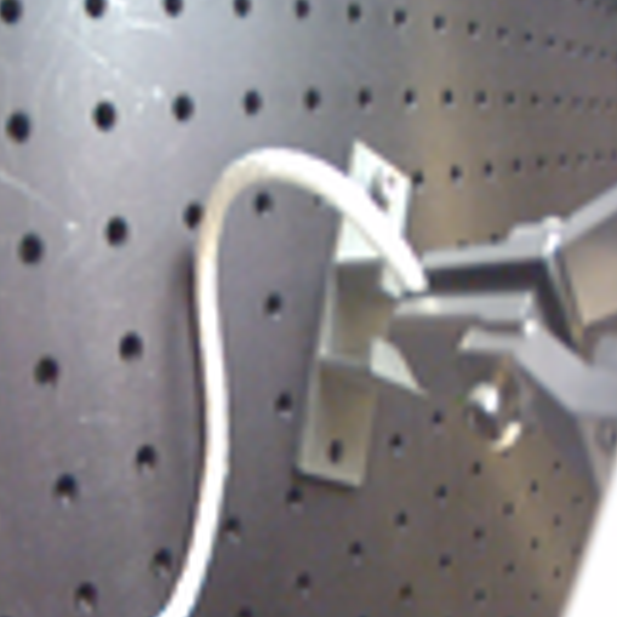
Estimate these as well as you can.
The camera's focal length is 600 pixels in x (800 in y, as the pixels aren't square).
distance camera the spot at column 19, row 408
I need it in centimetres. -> Approximately 14.3 centimetres.
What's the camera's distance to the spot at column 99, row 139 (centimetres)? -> Approximately 15.5 centimetres.
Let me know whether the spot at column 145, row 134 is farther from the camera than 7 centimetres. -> Yep.
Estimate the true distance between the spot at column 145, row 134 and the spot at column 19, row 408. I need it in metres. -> Approximately 0.067 metres.
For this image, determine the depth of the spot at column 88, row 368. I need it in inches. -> Approximately 6.1 inches.
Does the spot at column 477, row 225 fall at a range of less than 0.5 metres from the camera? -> Yep.
